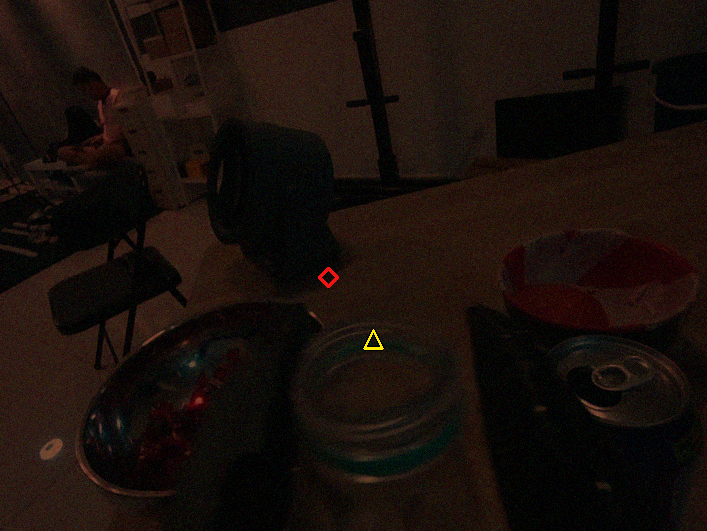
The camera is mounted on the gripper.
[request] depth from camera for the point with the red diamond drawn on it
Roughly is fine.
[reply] ~50 cm
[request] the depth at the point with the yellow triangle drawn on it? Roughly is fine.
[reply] ~11 cm
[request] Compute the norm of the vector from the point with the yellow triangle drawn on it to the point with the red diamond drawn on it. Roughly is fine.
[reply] ~39 cm
